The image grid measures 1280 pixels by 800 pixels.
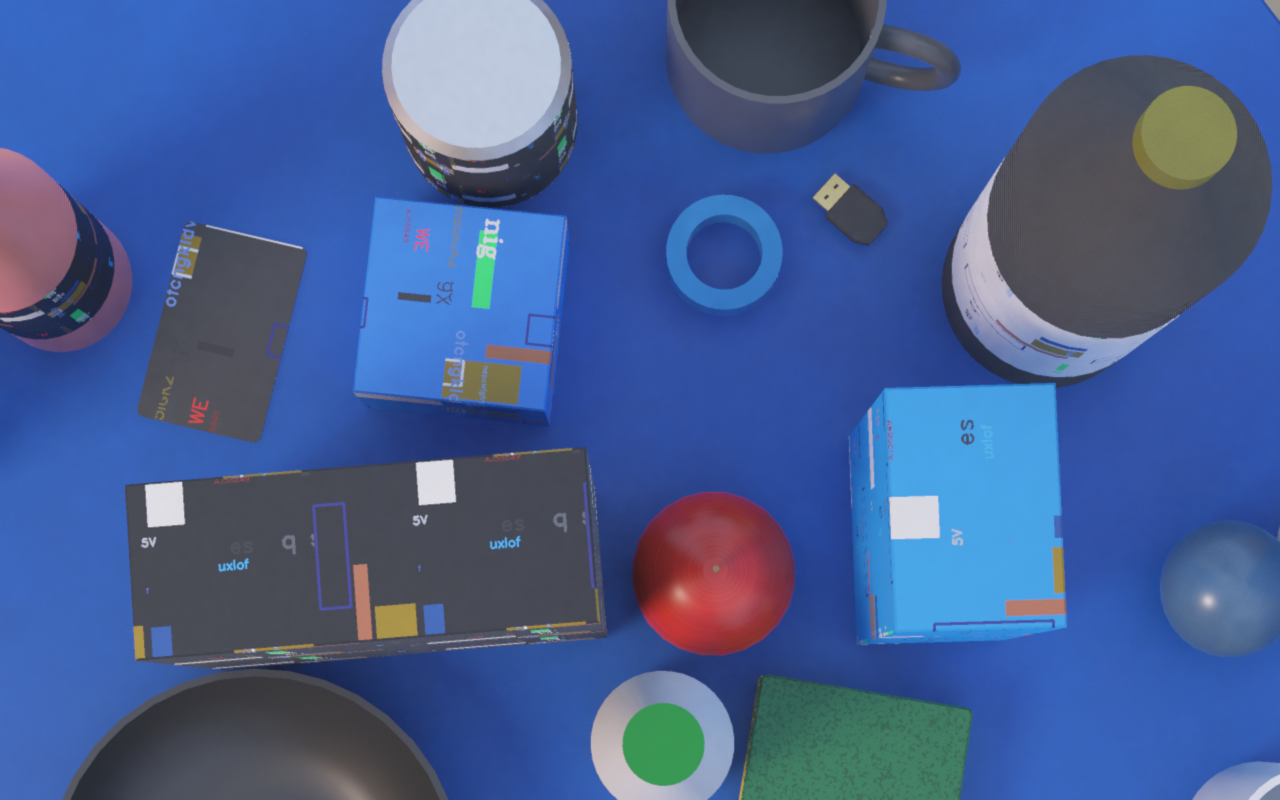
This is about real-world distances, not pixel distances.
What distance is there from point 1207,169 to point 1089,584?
0.332 metres

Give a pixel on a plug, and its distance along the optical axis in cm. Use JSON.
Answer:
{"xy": [851, 211], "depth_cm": 116.6}

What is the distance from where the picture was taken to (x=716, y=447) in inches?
45.78

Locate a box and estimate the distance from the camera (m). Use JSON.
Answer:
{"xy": [366, 560], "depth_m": 0.960}

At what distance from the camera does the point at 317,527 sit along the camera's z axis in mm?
962

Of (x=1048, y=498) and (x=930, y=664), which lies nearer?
(x=1048, y=498)

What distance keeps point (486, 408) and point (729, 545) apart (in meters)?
0.114

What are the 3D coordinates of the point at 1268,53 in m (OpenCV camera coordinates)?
(0.270, -0.149, 1.182)

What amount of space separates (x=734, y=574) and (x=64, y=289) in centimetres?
28.6

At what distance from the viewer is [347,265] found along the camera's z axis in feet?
3.844

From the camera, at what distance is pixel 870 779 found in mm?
1119

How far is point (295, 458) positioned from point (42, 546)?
0.112 metres

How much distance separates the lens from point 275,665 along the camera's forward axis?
45.37 inches

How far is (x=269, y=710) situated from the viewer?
113.1cm

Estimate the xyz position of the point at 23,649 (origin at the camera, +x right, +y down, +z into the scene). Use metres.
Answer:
(-0.259, 0.105, 1.153)

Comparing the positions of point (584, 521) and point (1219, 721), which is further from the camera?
point (1219, 721)

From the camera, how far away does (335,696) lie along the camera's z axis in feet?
3.652

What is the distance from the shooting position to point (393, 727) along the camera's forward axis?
1.108m

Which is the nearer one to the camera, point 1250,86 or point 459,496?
point 459,496
